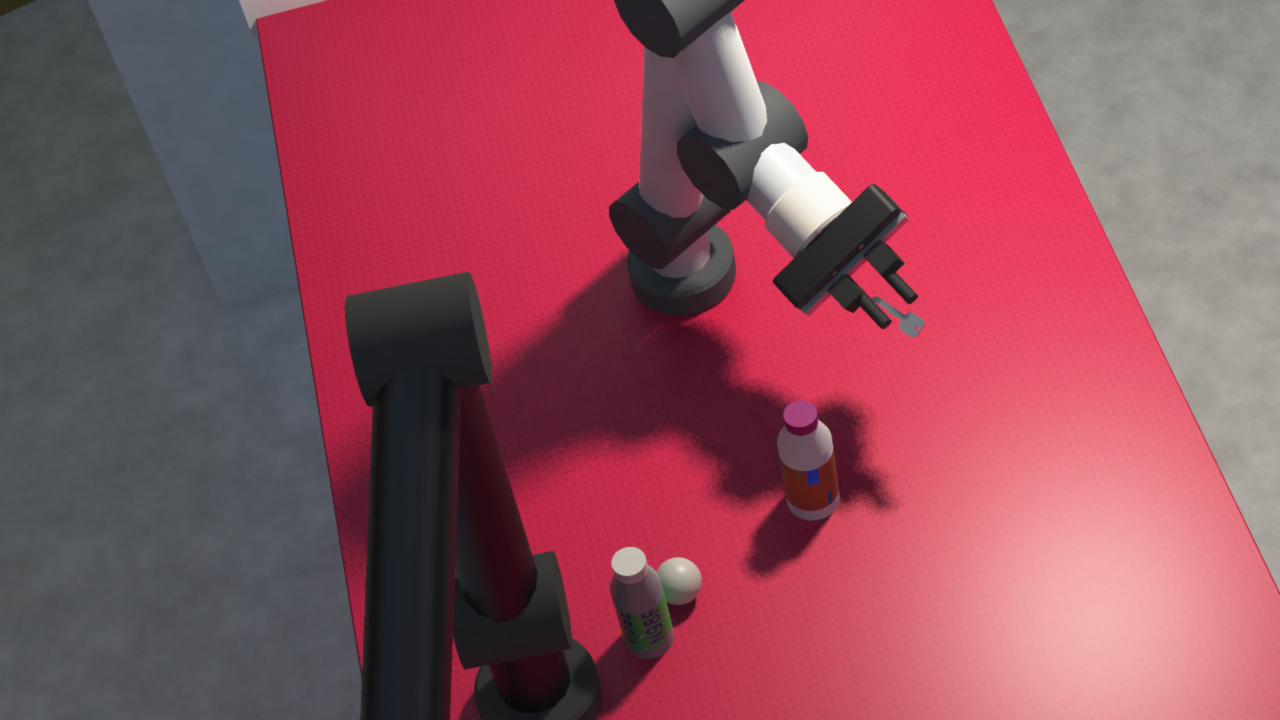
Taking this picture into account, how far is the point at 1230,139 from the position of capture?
11.208ft

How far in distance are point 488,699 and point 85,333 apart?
5.495ft

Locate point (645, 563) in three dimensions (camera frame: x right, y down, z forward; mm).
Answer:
(5, 175, 1995)

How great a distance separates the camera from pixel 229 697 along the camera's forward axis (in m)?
3.06

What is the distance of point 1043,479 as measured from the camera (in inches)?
84.11

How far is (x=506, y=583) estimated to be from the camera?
1875 millimetres

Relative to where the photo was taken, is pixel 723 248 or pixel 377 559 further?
pixel 723 248

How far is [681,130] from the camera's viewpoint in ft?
6.93

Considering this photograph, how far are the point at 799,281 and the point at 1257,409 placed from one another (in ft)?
4.09

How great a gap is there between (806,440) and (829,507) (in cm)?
10.0

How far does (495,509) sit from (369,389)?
187 mm

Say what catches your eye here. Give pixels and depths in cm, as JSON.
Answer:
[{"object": "ball", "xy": [679, 580], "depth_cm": 207.8}, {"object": "key", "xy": [906, 320], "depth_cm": 206.5}]

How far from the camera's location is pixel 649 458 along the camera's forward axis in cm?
222.0

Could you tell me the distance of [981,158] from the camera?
2.40 m

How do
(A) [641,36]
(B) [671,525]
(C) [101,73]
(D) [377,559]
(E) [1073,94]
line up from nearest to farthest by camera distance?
(D) [377,559], (A) [641,36], (B) [671,525], (E) [1073,94], (C) [101,73]

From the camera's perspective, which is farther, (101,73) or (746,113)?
(101,73)

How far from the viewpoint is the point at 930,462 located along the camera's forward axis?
2168 millimetres

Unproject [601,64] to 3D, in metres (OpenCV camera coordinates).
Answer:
(-0.043, -0.329, 2.579)
